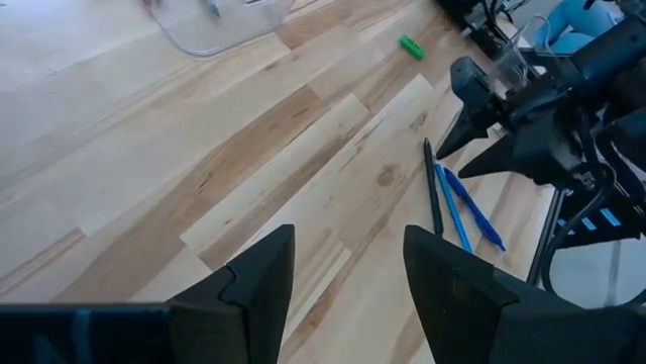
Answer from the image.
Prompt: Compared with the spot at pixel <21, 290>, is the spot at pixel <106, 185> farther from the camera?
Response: yes

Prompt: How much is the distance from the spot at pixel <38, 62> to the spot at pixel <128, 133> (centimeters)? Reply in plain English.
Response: They're about 9.3 cm apart.

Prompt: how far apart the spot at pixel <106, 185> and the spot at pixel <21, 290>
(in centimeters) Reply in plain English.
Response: Around 9.1 cm.

